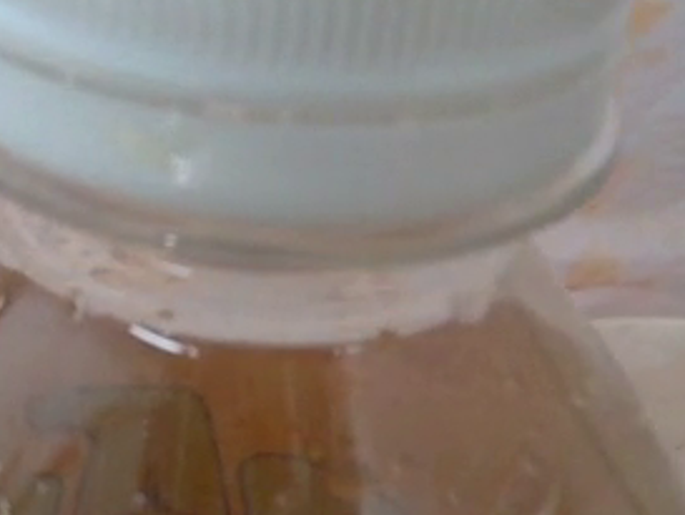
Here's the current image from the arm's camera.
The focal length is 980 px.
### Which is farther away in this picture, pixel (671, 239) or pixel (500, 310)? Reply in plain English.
The more distant is pixel (671, 239).

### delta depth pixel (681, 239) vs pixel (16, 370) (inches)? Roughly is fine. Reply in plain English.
Pixel (681, 239) is farther by 8 inches.

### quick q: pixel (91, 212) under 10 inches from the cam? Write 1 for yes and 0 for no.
1

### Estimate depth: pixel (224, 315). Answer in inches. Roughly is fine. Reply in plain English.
I'd estimate 7 inches.

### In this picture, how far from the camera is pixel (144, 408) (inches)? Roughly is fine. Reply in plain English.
Somewhere near 6 inches.

